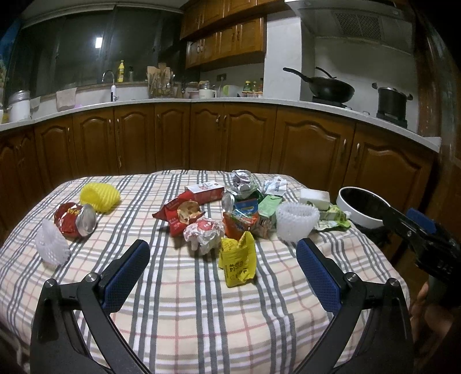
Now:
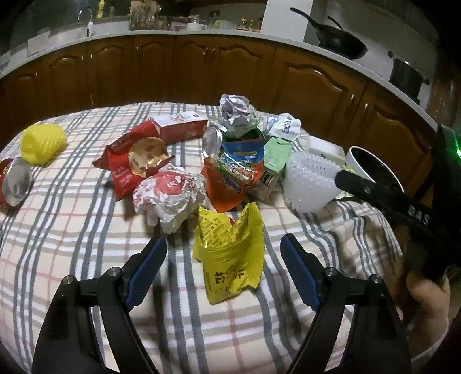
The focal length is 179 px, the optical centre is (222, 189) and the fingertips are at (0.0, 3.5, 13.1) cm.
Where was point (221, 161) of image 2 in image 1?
[233, 213]
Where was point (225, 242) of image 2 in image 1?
[233, 248]
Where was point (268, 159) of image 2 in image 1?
[262, 210]
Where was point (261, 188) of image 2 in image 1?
[260, 228]
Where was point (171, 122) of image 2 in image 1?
[200, 190]
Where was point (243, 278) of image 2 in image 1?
[246, 273]
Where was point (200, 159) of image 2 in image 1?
[220, 214]
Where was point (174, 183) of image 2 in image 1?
[207, 225]
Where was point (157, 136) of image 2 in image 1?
[194, 200]
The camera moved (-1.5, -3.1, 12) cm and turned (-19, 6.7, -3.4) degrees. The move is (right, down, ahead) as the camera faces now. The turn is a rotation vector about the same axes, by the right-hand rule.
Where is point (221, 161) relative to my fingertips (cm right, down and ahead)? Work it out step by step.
In image 1: (233, 213)
Lens distortion: small
Corrected for the turn = (233, 213) rotated by (19, -6.7, 3.4) degrees = (212, 153)
Shift in x = 212 − 221 = -9 px, too small to triangulate
Estimated depth ≈ 17.4 cm
Right of the camera = (x − centre x) × depth ÷ focal length = (221 − 222) × 17.4 ÷ 179 = -0.1 cm
Down from the camera = (y − centre y) × depth ÷ focal length = (161 − 189) × 17.4 ÷ 179 = -2.7 cm
Offset = (right, down, depth) − fingertips = (-0.1, -2.7, 17.4) − (0.0, 3.5, 13.1) = (-0.1, -6.2, 4.3) cm
Would closing now pinch that exact spot? no
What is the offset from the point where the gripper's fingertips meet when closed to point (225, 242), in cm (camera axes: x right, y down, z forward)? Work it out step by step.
In image 1: (233, 248)
Lens distortion: too large to triangulate
Estimated depth ≈ 10.5 cm
Right of the camera = (x − centre x) × depth ÷ focal length = (225 − 222) × 10.5 ÷ 179 = 0.2 cm
Down from the camera = (y − centre y) × depth ÷ focal length = (242 − 189) × 10.5 ÷ 179 = 3.1 cm
Offset = (right, down, depth) − fingertips = (0.2, 3.1, 10.5) − (0.0, 3.5, 13.1) = (0.2, -0.4, -2.6) cm
Would closing now pinch that exact spot? yes
